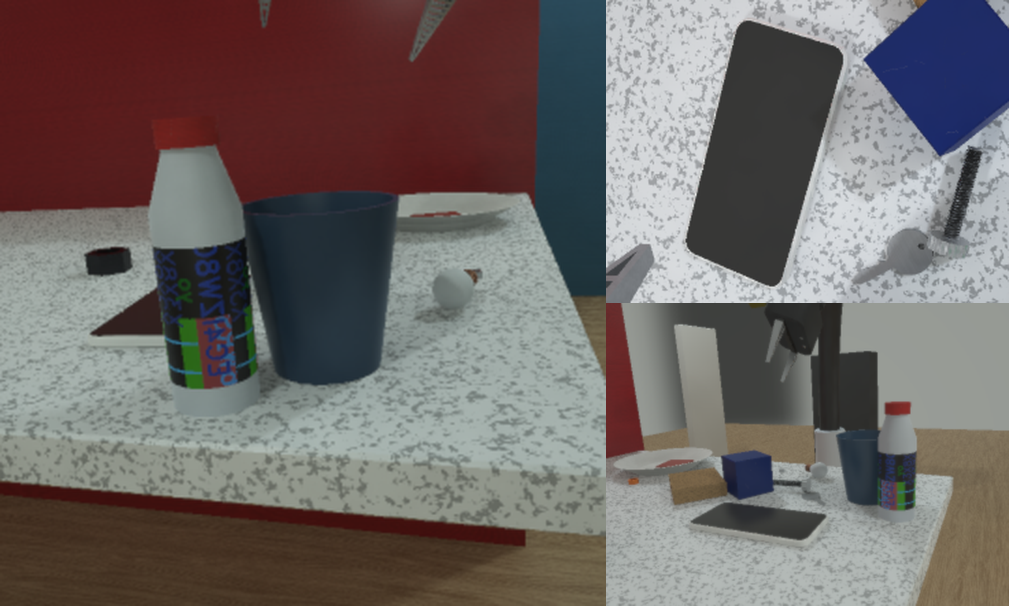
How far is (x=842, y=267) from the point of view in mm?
308

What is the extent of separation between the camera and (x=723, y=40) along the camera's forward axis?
13.16 inches

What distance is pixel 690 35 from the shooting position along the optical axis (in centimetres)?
34.4

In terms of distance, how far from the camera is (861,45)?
0.971 ft

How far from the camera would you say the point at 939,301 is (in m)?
0.283

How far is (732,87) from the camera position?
32.4 centimetres

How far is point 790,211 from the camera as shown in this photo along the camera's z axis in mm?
312

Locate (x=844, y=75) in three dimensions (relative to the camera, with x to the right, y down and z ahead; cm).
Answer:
(2.3, -4.5, 29.6)

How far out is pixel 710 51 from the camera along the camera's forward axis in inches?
13.33

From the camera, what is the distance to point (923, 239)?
0.926 feet
